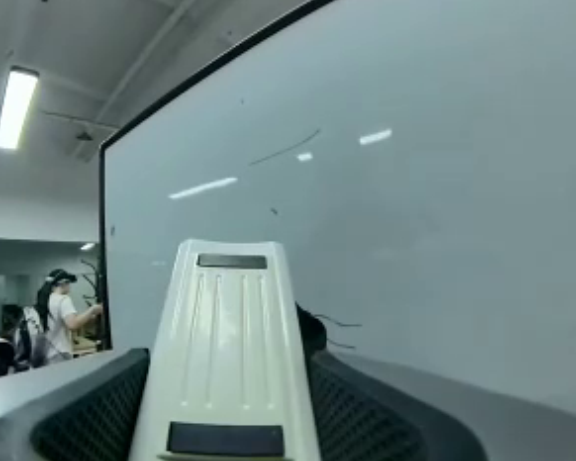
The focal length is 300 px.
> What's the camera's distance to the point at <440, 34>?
About 28.5 centimeters from the camera.
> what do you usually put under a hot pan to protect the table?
A trivet
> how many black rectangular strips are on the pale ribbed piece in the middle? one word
Two
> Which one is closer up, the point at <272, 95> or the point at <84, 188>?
The point at <272, 95> is closer to the camera.
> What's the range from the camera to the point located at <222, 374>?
Its depth is about 8.5 centimeters.
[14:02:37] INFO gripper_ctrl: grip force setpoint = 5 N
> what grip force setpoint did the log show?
5 N
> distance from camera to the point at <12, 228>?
310.2 centimeters from the camera.
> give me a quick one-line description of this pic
A gripper camera view facing a big glossy whiteboard, with a pale ribbed piece in front and a room visible off to the left.
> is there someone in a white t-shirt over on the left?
Yes, a person in a white t-shirt is standing at the left.
